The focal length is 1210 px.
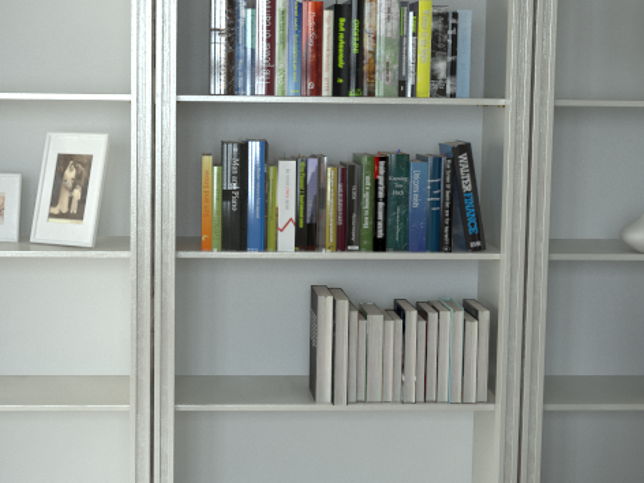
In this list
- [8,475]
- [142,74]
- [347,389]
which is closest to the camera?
[142,74]

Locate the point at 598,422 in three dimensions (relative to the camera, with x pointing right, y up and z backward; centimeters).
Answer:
(82, -54, -368)

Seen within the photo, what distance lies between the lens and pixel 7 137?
11.1 ft

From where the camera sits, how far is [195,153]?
344cm

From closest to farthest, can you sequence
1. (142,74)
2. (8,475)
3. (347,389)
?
(142,74)
(347,389)
(8,475)

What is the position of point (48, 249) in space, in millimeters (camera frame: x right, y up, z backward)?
(-719, -20, -3148)

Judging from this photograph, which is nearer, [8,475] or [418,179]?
[418,179]

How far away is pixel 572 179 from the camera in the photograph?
3574 mm

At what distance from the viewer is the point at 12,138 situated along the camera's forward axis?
3384 millimetres

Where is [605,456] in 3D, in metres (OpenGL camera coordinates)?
(0.84, -0.64, -3.69)

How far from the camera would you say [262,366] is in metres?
3.54

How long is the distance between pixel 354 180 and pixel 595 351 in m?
0.98

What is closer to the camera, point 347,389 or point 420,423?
point 347,389

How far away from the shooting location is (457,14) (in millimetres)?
3187

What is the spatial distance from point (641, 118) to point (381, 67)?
2.87 feet

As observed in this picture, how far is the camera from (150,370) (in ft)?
10.4

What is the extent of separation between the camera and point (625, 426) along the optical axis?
369 centimetres

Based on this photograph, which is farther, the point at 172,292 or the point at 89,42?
the point at 89,42

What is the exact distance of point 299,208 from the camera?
320cm

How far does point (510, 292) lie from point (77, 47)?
1.38 meters

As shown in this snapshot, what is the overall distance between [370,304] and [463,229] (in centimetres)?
35

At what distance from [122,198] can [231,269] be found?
0.38 m

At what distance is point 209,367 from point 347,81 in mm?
950
